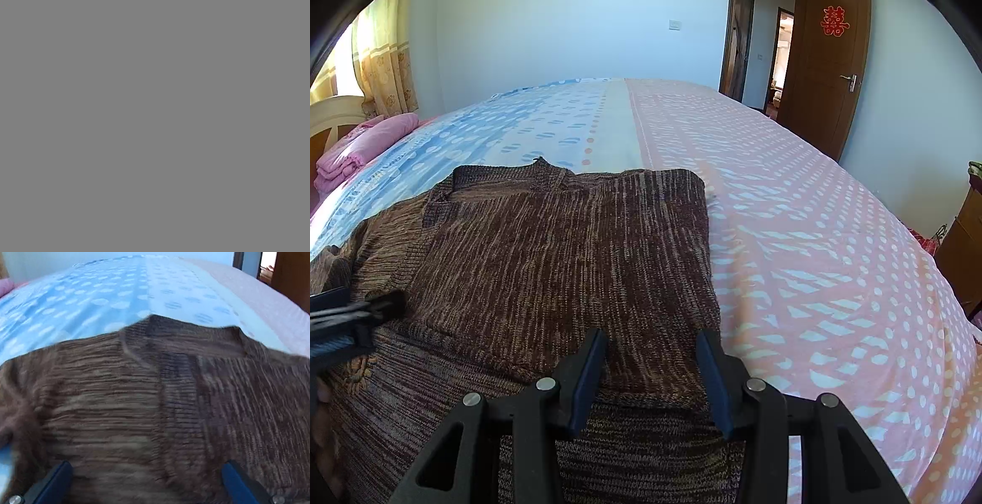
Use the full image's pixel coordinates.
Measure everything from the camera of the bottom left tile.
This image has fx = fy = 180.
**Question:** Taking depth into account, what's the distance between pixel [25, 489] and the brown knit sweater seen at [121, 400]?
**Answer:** I'd say 10.1 centimetres.

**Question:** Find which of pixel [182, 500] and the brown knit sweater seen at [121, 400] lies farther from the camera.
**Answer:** The brown knit sweater seen at [121, 400] is more distant.

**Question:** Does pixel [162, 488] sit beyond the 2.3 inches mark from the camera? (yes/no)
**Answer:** yes

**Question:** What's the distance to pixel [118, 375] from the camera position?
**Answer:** 15.7 centimetres or so.

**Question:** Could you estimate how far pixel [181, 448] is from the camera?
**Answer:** It's about 11.3 centimetres away.

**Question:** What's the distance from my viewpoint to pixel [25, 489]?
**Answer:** 8.2 centimetres or so.

